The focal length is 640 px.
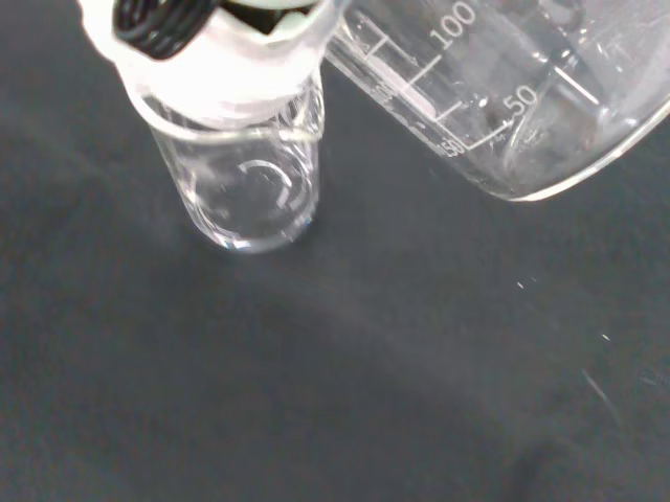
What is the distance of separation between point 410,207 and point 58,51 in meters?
0.21

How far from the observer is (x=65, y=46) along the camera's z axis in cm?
34.8

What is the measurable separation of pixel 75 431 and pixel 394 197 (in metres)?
0.18

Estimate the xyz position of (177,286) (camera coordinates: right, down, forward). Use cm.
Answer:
(-7.4, 1.6, 29.4)

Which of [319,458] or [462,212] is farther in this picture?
[462,212]

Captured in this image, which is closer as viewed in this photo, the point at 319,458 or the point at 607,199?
the point at 319,458

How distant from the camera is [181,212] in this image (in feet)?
1.01

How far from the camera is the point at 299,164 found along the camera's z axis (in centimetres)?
30.3

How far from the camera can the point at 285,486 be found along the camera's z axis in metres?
0.26

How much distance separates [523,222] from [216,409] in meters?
0.17

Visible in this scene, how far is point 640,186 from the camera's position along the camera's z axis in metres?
0.32

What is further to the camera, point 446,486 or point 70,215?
point 70,215

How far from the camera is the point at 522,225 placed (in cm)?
31.2

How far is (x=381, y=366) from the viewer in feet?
0.92

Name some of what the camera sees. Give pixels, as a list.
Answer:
- held beaker (504,94)

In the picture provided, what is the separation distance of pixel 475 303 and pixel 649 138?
0.442ft

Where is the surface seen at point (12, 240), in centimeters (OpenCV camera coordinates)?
(-15.1, -0.6, 30.0)

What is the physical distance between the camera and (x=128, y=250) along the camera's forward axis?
11.81 inches
